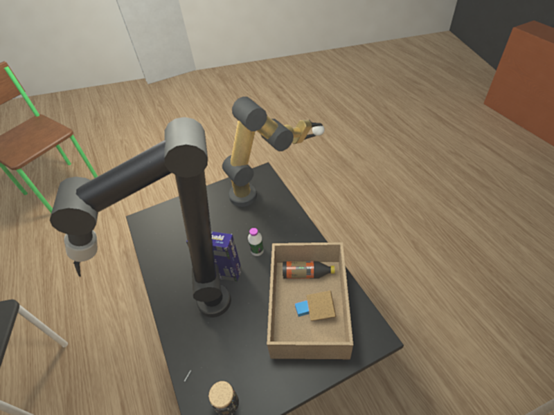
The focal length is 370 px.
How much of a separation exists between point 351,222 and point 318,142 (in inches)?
32.57

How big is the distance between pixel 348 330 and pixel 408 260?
113.2 cm

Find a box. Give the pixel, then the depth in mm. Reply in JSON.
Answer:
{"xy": [320, 306], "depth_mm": 1277}

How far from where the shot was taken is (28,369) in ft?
6.162

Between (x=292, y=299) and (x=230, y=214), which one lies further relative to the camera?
(x=230, y=214)

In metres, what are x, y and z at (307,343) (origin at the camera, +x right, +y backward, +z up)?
(0.092, -1.126, -0.414)

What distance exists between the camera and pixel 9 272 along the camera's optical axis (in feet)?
7.522

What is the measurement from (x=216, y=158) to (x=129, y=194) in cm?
204.9

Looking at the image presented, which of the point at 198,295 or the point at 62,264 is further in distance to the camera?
the point at 62,264

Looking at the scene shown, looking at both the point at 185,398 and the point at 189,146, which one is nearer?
the point at 189,146

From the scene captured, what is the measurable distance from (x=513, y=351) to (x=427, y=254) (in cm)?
61.9

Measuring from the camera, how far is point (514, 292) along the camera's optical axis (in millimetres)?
1958

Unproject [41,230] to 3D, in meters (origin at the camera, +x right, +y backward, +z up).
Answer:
(-1.588, -2.503, -0.157)

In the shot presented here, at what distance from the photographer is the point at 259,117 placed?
141.9 cm

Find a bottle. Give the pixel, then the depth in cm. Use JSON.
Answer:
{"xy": [255, 242], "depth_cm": 143.1}

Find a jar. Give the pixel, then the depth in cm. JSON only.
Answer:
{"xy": [224, 398], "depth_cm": 105.5}

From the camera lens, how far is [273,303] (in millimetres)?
1268

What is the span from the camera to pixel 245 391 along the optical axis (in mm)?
1162

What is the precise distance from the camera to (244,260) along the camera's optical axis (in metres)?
1.488

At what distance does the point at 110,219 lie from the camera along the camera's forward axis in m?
2.523
